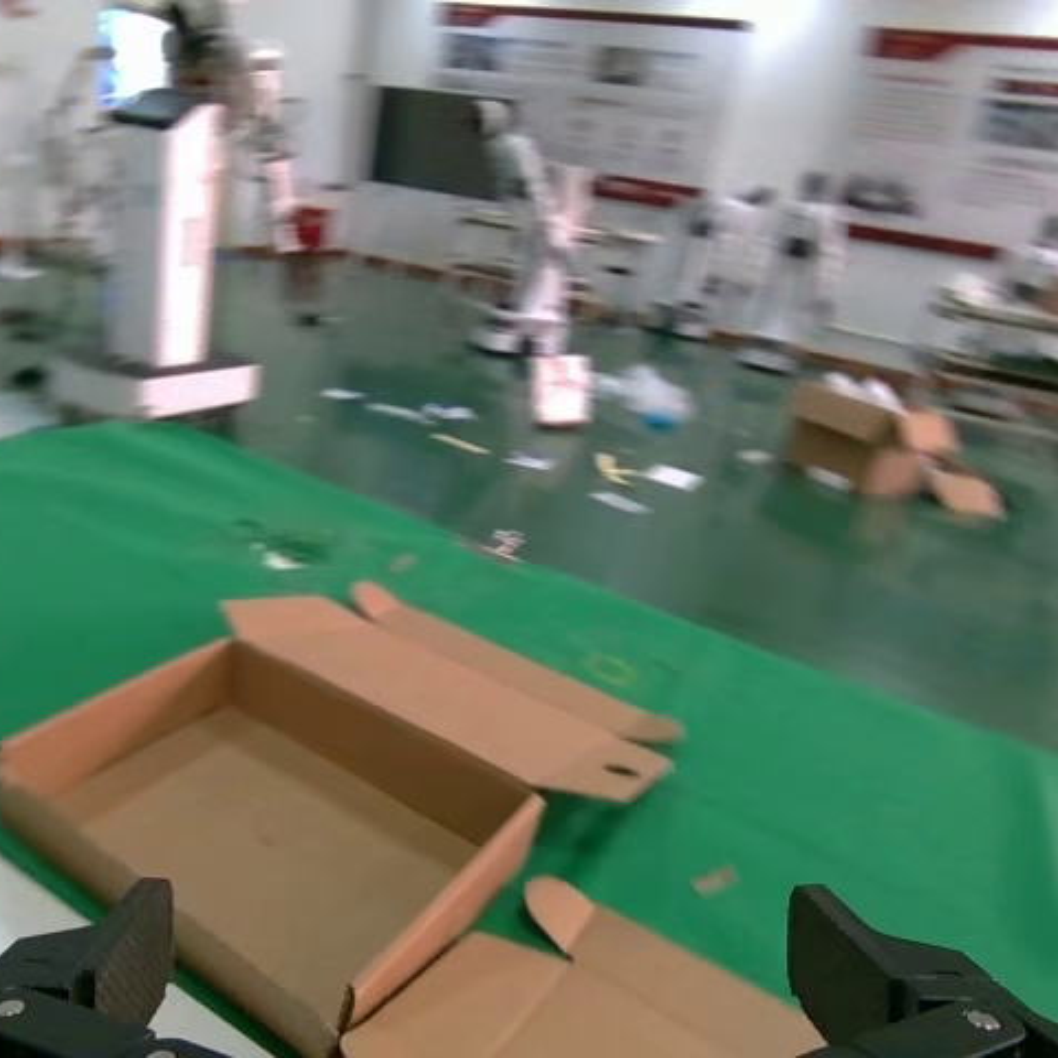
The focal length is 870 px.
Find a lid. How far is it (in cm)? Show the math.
Pixel: (549, 748)
Edge pixels: (232, 603), (644, 790)
Span in the image = √((644 − 232)² + (790 − 603)²) = 452 px
Actual span ≈ 32.1 cm
Distance from the camera = focal length × actual span ÷ span in the image = 870 × 32.1 ÷ 452 = 61.8 cm
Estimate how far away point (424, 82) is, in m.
6.932
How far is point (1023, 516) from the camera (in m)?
4.222
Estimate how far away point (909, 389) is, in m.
5.898
